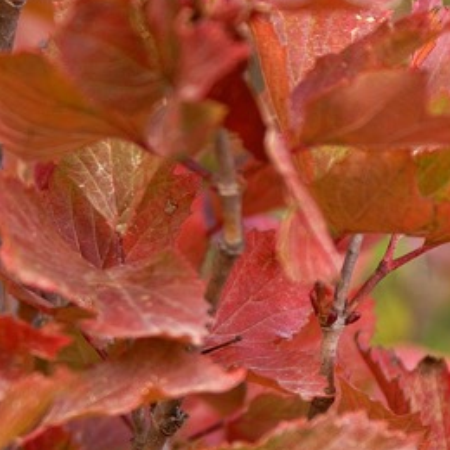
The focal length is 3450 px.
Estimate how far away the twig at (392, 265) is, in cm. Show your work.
Edges: (347, 305), (428, 244)
Real size ≈ 2.3 cm
Apparent size = √((428 − 347)² + (305 − 244)²) = 101 px
Depth = focal length × real size / apparent size = 3450 × 2.3 / 101 = 78.6 cm
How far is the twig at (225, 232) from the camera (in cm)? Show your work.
Edges: (227, 133), (213, 312)
Real size ≈ 3.9 cm
Apparent size = √((227 − 213)² + (312 − 133)²) = 180 px
Depth = focal length × real size / apparent size = 3450 × 3.9 / 180 = 74.8 cm
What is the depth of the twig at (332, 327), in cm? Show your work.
Edges: (348, 240), (326, 412)
Real size ≈ 4.0 cm
Apparent size = √((348 − 326)² + (412 − 240)²) = 173 px
Depth = focal length × real size / apparent size = 3450 × 4.0 / 173 = 79.8 cm
